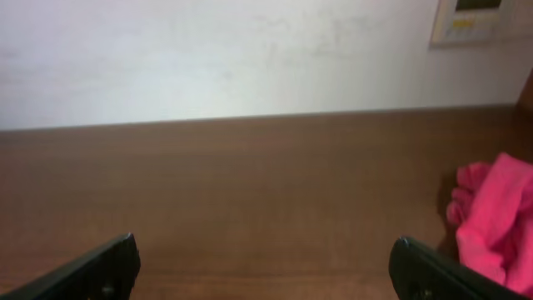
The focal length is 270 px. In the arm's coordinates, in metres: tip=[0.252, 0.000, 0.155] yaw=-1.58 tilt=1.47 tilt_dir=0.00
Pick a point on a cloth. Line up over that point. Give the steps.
Cloth: at (489, 211)
Where the gripper would land: below the picture
Error right in the picture: about 0.232 m
Error up in the picture: about 0.152 m
Picture right, in the arm's axes = (cos(yaw), sin(yaw)) = (cos(-1.58), sin(-1.58)) = (-0.009, -1.000)
Picture up, in the arm's axes = (-sin(yaw), cos(yaw)) = (1.000, -0.009)
Move = error right * picture right + error up * picture up = 0.232 * (-0.009, -1.000) + 0.152 * (1.000, -0.009) = (0.150, -0.233) m
Goal = tip + move = (0.252, 0.000) + (0.150, -0.233) = (0.402, -0.233) m
Length of the move = sqrt(0.150^2 + (-0.233)^2) = 0.277 m
Lined up before moving (within 0.02 m)? 0.277 >= 0.02, so no
